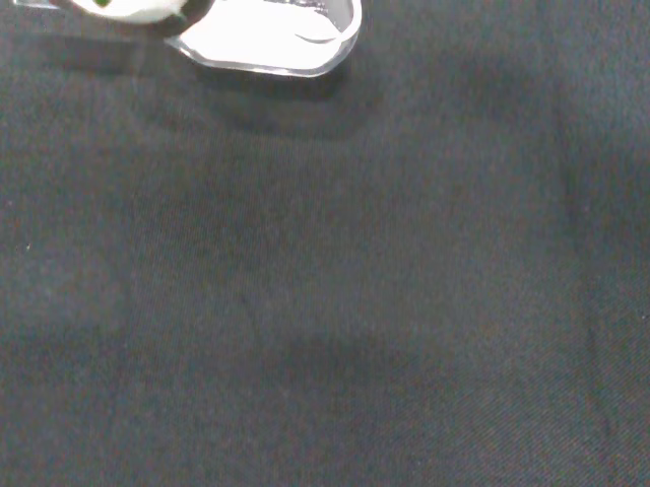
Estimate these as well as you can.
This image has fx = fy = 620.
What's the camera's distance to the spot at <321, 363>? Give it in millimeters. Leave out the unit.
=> 156
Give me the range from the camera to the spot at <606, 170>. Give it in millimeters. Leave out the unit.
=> 181
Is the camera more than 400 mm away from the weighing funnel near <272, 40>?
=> nope
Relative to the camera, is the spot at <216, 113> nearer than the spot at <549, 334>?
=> nope
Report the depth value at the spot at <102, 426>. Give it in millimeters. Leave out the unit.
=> 148
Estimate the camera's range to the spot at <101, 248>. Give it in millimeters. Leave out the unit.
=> 168
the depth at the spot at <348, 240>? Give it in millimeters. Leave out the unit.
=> 170
